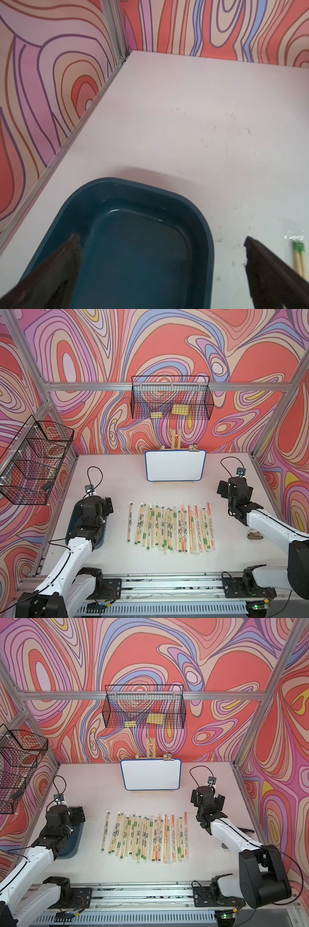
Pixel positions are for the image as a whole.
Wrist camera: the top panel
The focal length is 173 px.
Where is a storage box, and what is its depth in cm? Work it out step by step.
Position in the image: (205, 230)
Edges: (40, 243), (213, 243)
Apparent span = 213 - 40 = 173 px
True span ≈ 16.4 cm
Distance = focal length * true span / apparent span = 173 * 16.4 / 173 = 16.4 cm
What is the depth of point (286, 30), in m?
0.374
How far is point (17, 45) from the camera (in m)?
0.257
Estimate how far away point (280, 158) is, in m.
0.272
